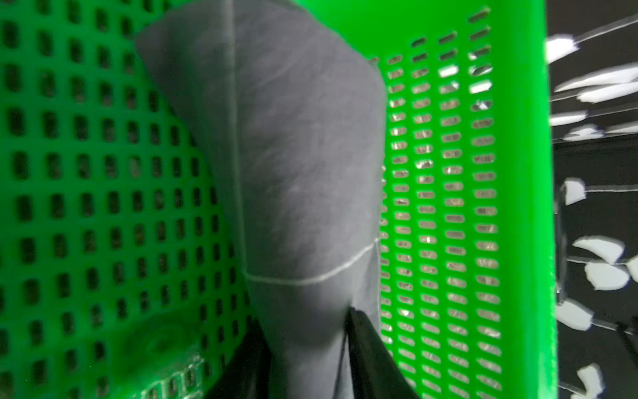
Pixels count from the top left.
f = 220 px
Input: Point (77, 265) or point (561, 212), farther from camera?
Output: Point (561, 212).
Input: Of point (434, 97) and point (52, 334), which is a longer way from the camera?
Output: Point (434, 97).
Input: Determine whether point (574, 191) is located at a distance greater than 51 centimeters from the camera.
Output: Yes.
